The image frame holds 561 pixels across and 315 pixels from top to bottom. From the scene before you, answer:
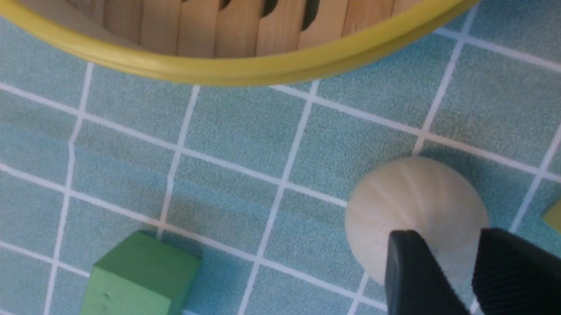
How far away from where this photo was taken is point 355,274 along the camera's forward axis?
0.18 metres

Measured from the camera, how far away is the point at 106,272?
0.16 meters

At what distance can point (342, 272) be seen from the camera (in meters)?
0.18

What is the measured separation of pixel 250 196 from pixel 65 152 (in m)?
0.09

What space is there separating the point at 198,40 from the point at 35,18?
0.06m

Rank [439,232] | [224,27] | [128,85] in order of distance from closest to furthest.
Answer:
[439,232] → [224,27] → [128,85]

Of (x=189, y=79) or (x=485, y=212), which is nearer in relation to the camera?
(x=189, y=79)

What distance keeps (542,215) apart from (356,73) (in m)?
0.10

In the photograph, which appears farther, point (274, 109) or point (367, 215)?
point (274, 109)

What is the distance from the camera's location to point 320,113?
0.17m

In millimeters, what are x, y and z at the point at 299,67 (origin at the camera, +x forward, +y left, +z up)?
(102, -3, 25)

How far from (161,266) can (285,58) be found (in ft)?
0.39

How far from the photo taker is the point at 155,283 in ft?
0.55

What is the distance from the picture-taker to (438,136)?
16.4 cm

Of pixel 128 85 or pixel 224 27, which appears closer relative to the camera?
pixel 224 27

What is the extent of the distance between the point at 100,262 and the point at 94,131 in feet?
0.20

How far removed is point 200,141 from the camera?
0.18m

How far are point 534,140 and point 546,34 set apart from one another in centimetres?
4.0

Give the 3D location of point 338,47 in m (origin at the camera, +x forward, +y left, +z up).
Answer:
(0.099, -0.012, 0.029)

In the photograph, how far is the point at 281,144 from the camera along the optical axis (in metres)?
0.17

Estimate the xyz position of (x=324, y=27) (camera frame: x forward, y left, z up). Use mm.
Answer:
(145, -13, 50)

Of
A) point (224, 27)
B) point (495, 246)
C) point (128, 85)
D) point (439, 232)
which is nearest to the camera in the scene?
point (495, 246)

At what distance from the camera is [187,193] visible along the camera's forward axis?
18.6 centimetres
